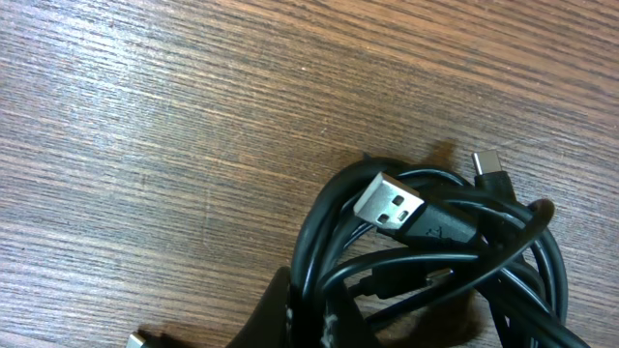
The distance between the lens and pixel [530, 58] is 0.106 metres.
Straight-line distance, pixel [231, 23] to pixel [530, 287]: 0.118 metres.
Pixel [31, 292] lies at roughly 0.100 metres from the camera.
